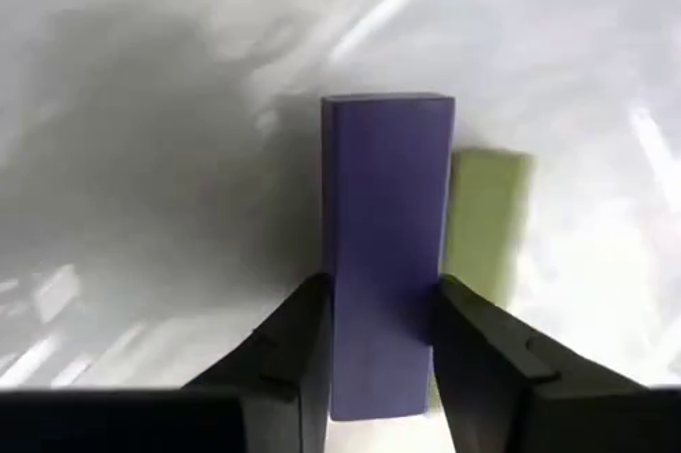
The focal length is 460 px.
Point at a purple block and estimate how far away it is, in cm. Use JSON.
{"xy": [386, 130], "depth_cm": 8.8}
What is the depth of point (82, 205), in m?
0.09
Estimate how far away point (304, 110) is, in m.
0.10
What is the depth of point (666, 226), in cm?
17.3
